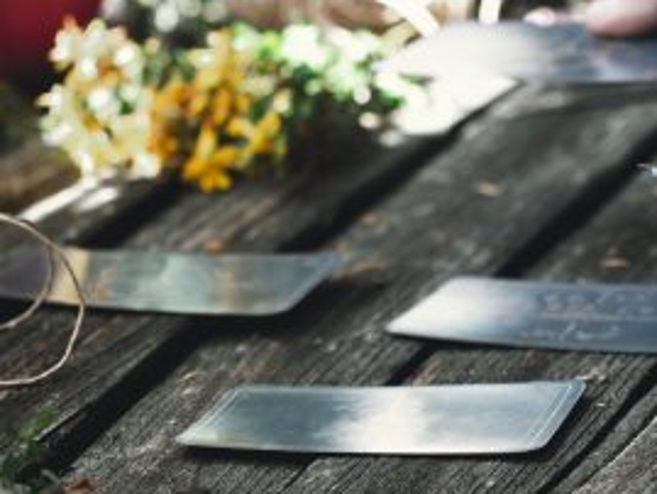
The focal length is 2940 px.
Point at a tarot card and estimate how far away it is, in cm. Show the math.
Position in the image: (387, 419)
Edge pixels: (177, 438), (567, 414)
Apparent size = √((567 - 177)² + (438 - 414)²) = 391 px
Physical size ≈ 11.7 cm
Depth = focal length × physical size / apparent size = 2940 × 11.7 / 391 = 88.0 cm
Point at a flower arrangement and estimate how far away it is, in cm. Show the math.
Position in the image: (211, 99)
Edge pixels: (45, 113), (406, 84)
Apparent size = √((406 - 45)² + (113 - 84)²) = 362 px
Physical size ≈ 13.4 cm
Depth = focal length × physical size / apparent size = 2940 × 13.4 / 362 = 108.8 cm
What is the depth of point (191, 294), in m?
0.97
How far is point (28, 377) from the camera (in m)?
0.92
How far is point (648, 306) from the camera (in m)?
0.95
